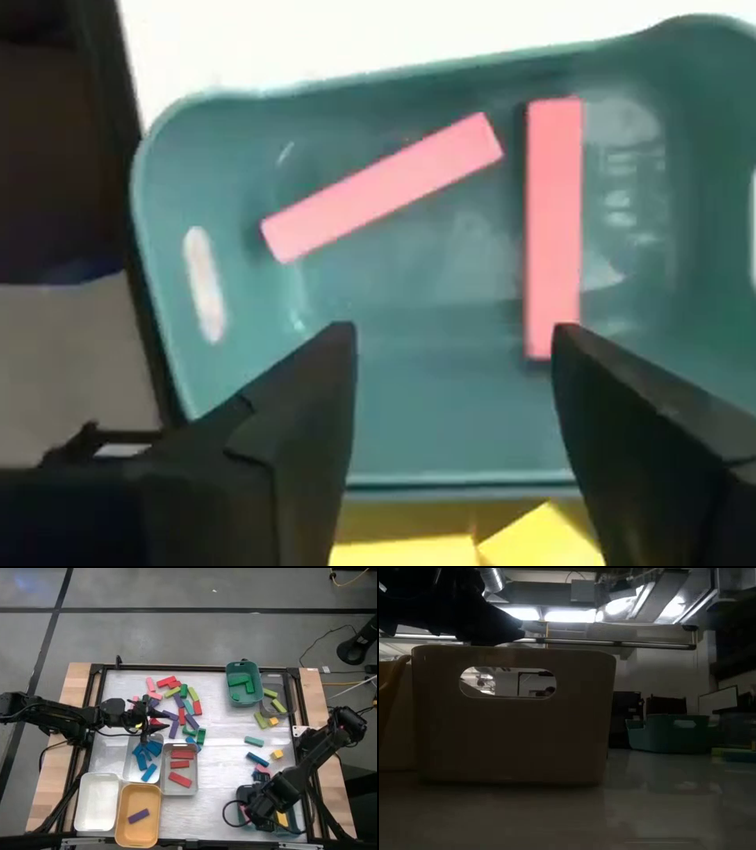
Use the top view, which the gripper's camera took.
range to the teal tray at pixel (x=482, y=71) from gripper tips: 0.08m
